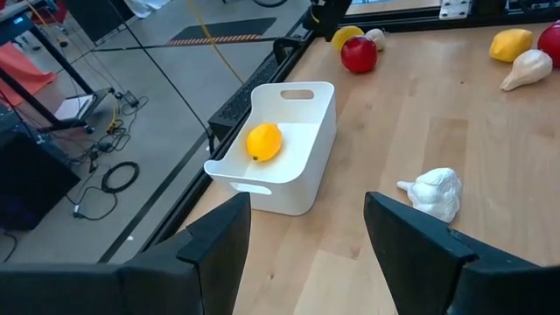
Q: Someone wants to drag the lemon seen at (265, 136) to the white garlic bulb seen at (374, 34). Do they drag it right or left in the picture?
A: right
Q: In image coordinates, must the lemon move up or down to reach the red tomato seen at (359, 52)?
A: up
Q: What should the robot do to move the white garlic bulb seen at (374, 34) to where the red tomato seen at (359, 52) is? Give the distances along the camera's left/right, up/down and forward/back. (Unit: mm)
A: left 45 mm; down 59 mm; back 53 mm
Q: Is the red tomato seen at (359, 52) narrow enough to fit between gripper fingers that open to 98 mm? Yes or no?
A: yes
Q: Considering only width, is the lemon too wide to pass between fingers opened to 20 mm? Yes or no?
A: yes
